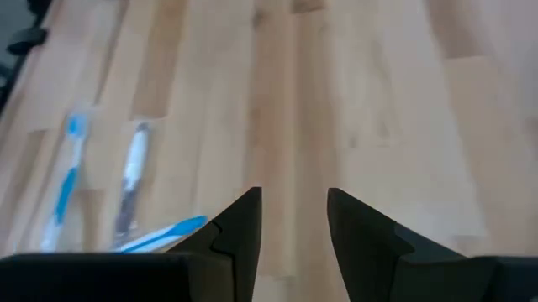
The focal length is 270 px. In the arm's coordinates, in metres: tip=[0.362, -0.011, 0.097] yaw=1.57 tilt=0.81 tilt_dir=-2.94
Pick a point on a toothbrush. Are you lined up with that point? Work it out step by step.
Toothbrush: at (77, 125)
Spot straight below the gripper: (313, 234)
Error right in the picture: about -0.257 m
Error up in the picture: about 0.124 m
Picture right, in the arm's axes = (cos(yaw), sin(yaw)) = (cos(1.57), sin(1.57)) = (0.001, 1.000)
Picture up, in the arm's axes = (-sin(yaw), cos(yaw)) = (-1.000, 0.001)
Move = error right * picture right + error up * picture up = -0.257 * (0.001, 1.000) + 0.124 * (-1.000, 0.001) = (-0.124, -0.257) m
Target = tip + move = (0.362, -0.011) + (-0.124, -0.257) = (0.238, -0.268) m
Length of the move = sqrt((-0.124)^2 + (-0.257)^2) = 0.285 m
Lined up (within 0.02 m)? 0.285 >= 0.02, so no
